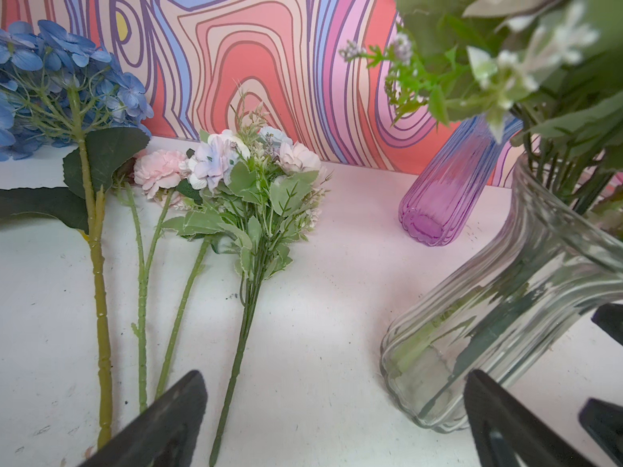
> If the image is split into two equal columns numbered 0 and 1 from the left, which holds the hydrangea at x=22, y=63, column 0 or column 1?
column 0
> If the hydrangea at x=22, y=63 tows the pink bloom at x=158, y=168 behind it, which way is the pair heading in the image, left or right?
left
> If horizontal pixel positions are counted from the image's left edge, is the purple-blue vase at x=437, y=205's value smaller or larger than the gripper's?
larger
> Pushing the purple-blue vase at x=437, y=205 in a straight line until it touches the pink bloom at x=158, y=168: which way does the purple-blue vase at x=437, y=205 travel in the camera's view, right or left?
left
